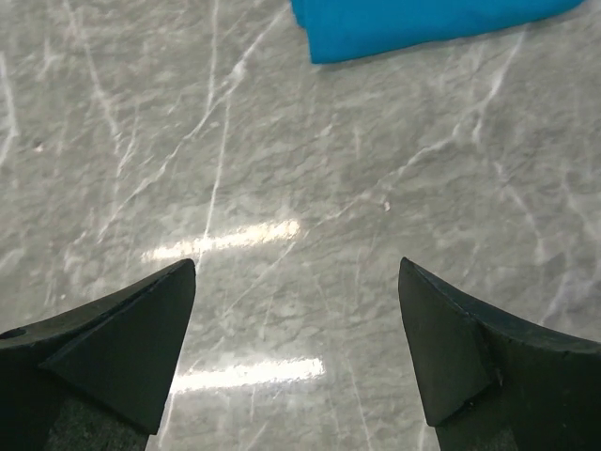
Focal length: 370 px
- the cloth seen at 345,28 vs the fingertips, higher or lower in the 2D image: higher
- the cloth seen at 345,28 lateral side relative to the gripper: right
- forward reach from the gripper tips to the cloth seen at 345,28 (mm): 225
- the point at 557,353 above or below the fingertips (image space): below
